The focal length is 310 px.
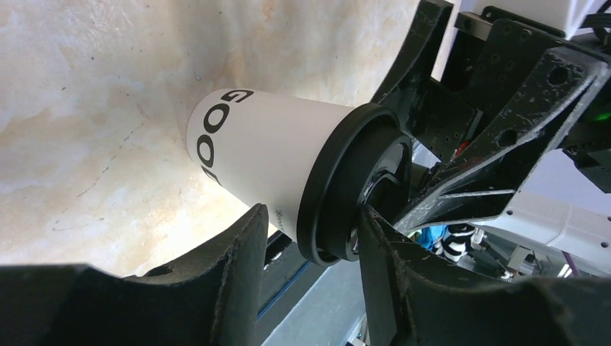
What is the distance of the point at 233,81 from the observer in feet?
0.688

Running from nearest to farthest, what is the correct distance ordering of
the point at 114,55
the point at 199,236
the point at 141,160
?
the point at 114,55 < the point at 141,160 < the point at 199,236

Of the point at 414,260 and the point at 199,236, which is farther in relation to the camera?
the point at 199,236

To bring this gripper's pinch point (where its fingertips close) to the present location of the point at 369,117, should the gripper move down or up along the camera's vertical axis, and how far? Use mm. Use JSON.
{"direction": "up", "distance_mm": 44}

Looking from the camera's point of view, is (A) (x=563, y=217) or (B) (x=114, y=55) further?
(A) (x=563, y=217)

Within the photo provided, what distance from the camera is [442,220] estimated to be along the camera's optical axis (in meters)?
0.189

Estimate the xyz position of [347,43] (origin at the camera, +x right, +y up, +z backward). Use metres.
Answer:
(0.037, 0.129, -0.309)

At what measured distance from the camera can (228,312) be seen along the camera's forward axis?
8.0 centimetres

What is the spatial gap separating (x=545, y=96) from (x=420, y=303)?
0.421ft

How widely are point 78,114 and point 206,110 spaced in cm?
6.3

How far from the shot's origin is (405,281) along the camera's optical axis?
7.1 centimetres

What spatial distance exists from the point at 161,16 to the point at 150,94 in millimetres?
40

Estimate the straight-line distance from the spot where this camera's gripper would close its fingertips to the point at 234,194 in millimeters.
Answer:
50

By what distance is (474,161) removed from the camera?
15.7cm

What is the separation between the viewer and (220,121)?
174 millimetres

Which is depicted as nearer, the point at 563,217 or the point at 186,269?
the point at 186,269

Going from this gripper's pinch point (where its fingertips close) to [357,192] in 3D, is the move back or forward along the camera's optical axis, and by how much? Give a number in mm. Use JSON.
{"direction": "back", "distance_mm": 21}

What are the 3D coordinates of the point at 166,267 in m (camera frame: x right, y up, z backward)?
(-0.037, -0.024, -0.079)

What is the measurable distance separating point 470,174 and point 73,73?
200mm

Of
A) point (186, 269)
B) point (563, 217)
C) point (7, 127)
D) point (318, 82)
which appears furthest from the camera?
point (563, 217)

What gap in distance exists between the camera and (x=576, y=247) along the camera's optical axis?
15.13 inches

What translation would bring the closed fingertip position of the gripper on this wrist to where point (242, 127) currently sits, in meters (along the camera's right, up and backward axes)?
(-0.036, 0.043, -0.013)

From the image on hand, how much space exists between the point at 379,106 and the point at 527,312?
0.393 ft

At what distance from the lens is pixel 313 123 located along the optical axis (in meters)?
0.143

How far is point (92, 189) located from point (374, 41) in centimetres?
31.1

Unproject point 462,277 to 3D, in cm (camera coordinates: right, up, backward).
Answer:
(3.3, -2.2, -6.7)

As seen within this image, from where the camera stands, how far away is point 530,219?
0.406m
